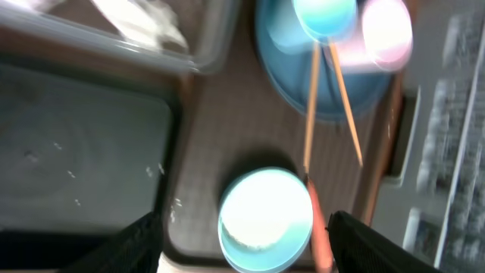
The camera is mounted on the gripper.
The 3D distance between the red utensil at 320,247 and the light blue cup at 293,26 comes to 29 centimetres.
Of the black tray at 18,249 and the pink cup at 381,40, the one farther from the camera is the pink cup.
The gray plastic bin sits 29 centimetres from the camera.
